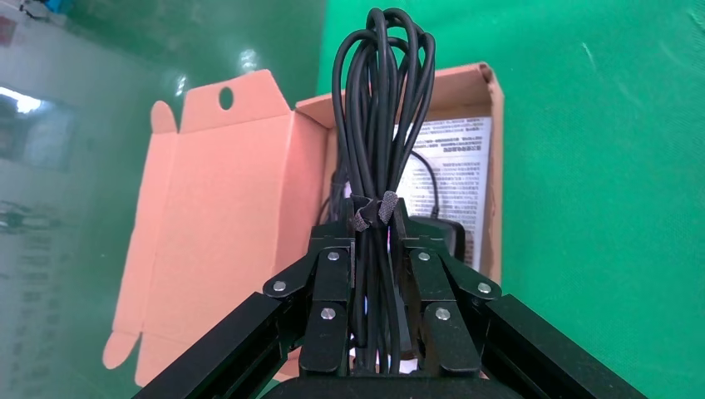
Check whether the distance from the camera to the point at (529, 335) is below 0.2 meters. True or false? True
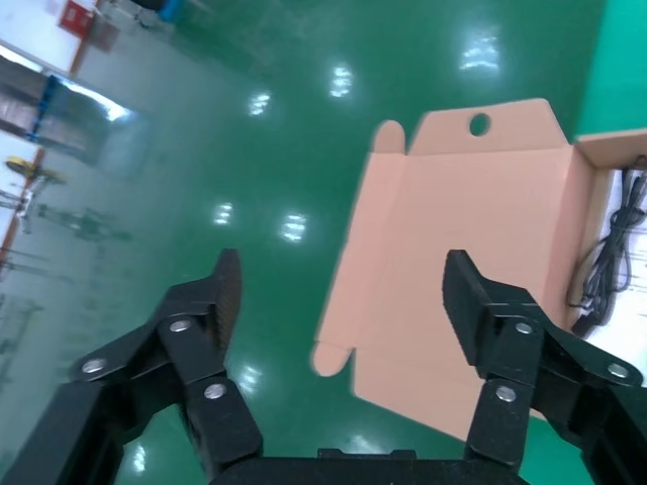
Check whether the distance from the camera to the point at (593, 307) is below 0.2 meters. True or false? False
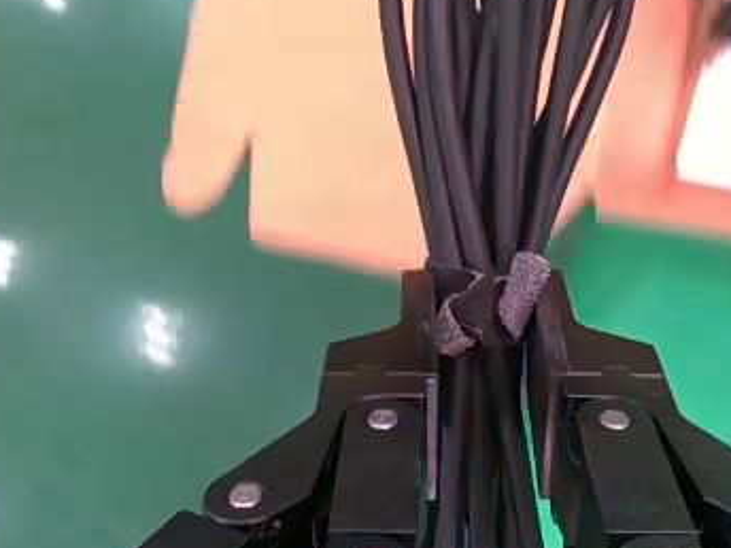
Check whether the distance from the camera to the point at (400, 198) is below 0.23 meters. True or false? False
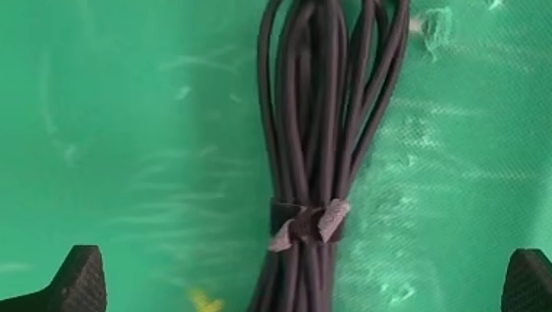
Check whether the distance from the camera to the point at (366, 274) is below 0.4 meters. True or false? True
